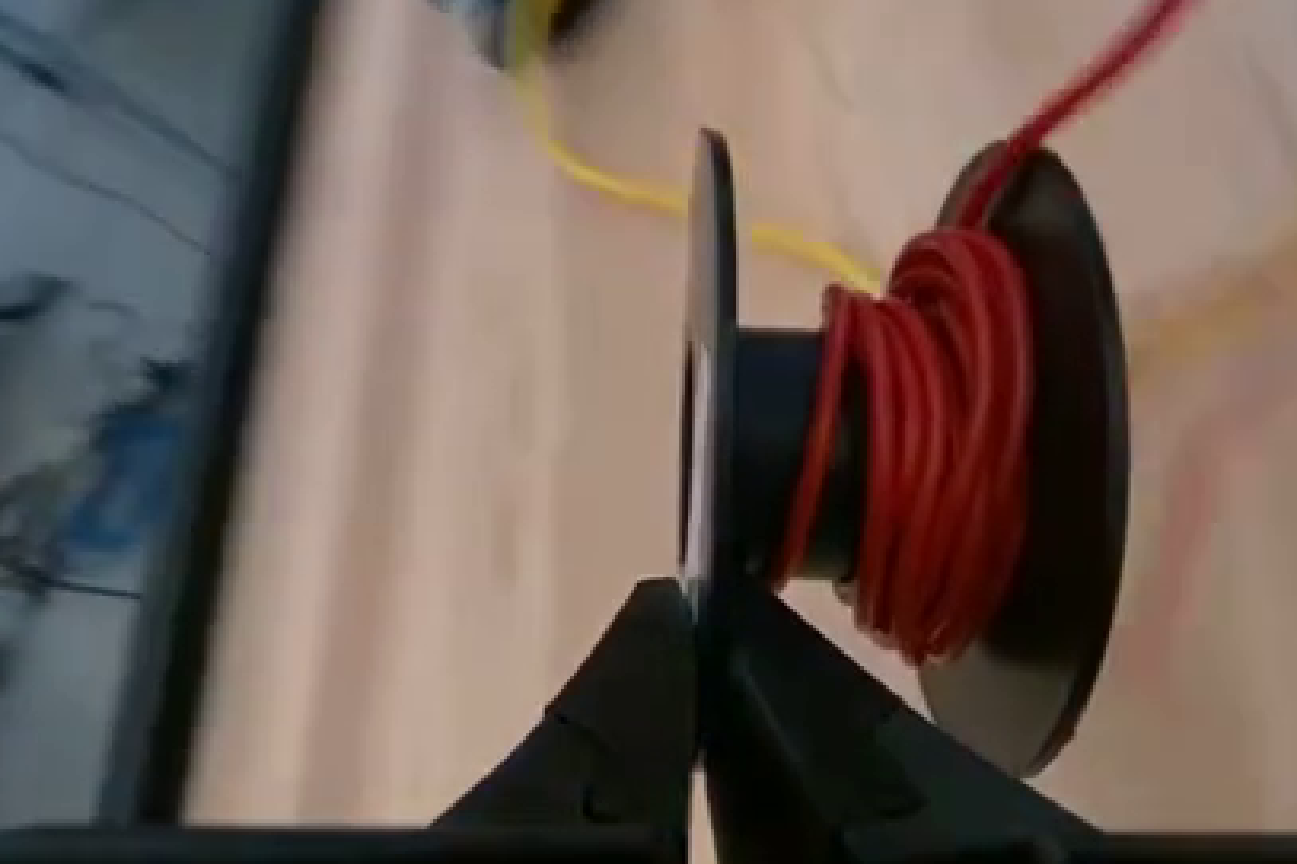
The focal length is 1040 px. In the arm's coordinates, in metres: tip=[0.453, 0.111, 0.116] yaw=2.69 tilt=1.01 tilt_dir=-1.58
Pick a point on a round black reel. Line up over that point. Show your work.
Round black reel: at (1005, 693)
Where the gripper would land: (1013, 802)
Gap right in the picture ≈ 0.025 m
Gap up in the picture ≈ -0.008 m (as if seen from straight overhead; perspective puts the point's pixel above the landing spot)
Picture right, in the arm's axes = (cos(yaw), sin(yaw)) = (cos(2.69), sin(2.69)) = (-0.900, 0.436)
Picture up, in the arm's axes = (-sin(yaw), cos(yaw)) = (-0.436, -0.900)
Move = gap right · picture right + gap up · picture up = 0.025 · (-0.900, 0.436) + (-0.008) · (-0.436, -0.900) = (-0.019, 0.018) m
Goal = tip + move = (0.453, 0.111) + (-0.019, 0.018) = (0.434, 0.129) m
Distance to move = √((-0.019)² + 0.018²) = 0.026 m
Lined up before moving (within 0.02 m)? 0.026 ≥ 0.02, so no
